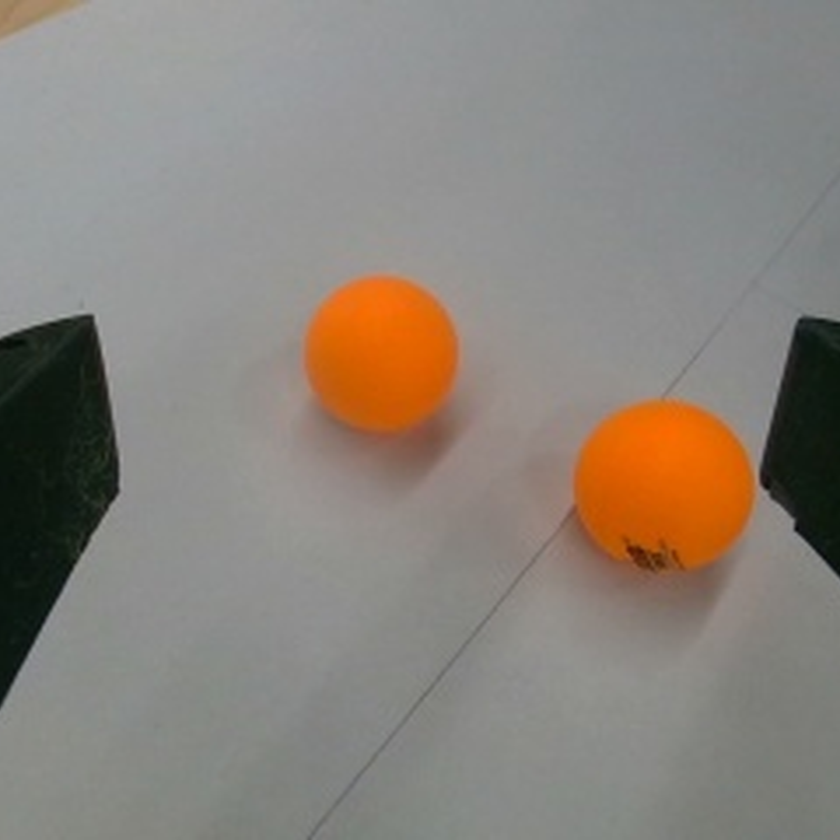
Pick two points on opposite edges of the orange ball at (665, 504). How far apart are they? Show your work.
Actual size ≈ 3.7 cm
Edges: (665, 400), (665, 568)
Size in pixels = 568 - 400 = 168 px
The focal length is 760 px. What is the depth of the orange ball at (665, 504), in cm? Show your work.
Distance = focal length * actual size / size in pixels = 760 * 3.7 / 168 = 16.7 cm
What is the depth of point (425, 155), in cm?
27.8
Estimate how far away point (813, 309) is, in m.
0.243
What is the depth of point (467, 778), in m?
0.159
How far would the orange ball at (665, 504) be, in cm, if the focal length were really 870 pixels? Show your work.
Distance = focal length * actual size / size in pixels = 870 * 3.7 / 168 = 19.2 cm
